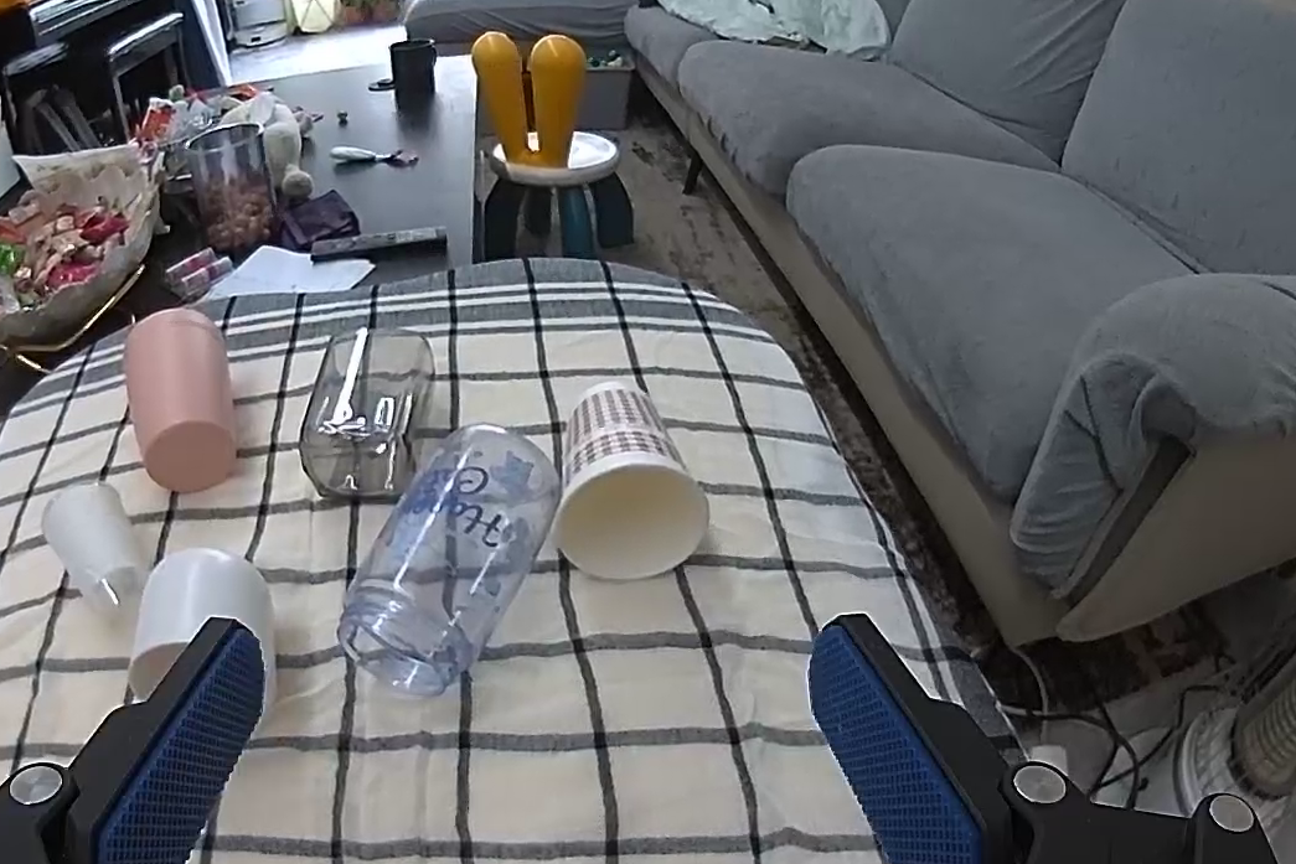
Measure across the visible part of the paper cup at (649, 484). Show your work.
Real size ≈ 6.5 cm
Edges: (565, 475), (703, 491)
Size in pixels = √((703 − 565)² + (491 − 475)²) = 139 px
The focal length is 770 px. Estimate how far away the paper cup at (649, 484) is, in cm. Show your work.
Depth = focal length × real size / size in pixels = 770 × 6.5 / 139 = 36.0 cm
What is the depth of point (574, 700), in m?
0.33
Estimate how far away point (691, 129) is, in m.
1.77
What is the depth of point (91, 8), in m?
2.05
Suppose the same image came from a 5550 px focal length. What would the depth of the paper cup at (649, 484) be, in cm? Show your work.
Depth = focal length × real size / size in pixels = 5550 × 6.5 / 139 = 259.5 cm
